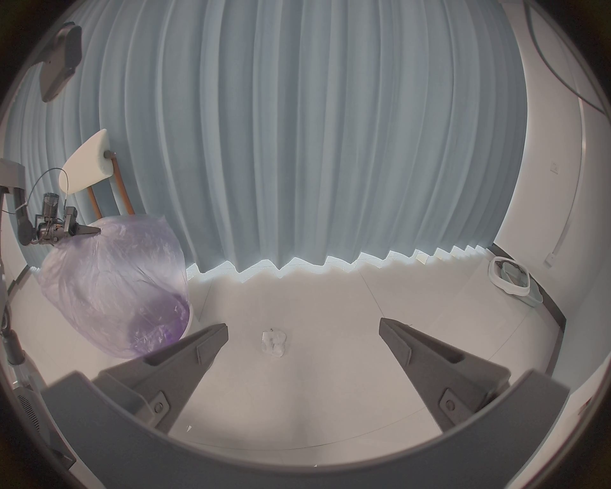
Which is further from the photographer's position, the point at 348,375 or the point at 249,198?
the point at 249,198

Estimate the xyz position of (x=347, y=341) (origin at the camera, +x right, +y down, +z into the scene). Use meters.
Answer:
(0.157, 0.355, 0.548)

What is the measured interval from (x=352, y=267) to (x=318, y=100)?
0.792 m

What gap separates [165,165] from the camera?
1.545ft

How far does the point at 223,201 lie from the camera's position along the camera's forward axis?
598mm

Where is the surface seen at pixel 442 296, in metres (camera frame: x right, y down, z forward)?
(0.714, 0.264, 0.679)

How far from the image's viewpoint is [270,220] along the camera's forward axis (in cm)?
71.5

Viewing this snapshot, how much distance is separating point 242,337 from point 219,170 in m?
0.626

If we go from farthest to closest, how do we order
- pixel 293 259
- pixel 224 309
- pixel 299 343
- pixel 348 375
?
pixel 293 259, pixel 224 309, pixel 299 343, pixel 348 375

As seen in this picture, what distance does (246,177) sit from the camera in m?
0.607

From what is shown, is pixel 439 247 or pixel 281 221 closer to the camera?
pixel 281 221

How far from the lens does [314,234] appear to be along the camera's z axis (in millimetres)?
791

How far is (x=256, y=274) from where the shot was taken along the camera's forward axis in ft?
2.745

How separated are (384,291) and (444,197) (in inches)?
22.47

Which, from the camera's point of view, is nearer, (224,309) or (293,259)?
(224,309)

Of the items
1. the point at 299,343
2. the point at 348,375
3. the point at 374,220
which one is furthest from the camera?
the point at 374,220

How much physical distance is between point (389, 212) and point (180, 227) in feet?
3.307

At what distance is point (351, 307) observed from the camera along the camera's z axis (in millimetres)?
679

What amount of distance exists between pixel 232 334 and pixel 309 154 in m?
0.751

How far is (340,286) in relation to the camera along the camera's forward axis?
0.781m

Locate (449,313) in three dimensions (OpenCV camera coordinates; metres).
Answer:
(0.677, 0.322, 0.585)

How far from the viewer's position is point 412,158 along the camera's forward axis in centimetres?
57.2

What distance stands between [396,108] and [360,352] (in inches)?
35.81
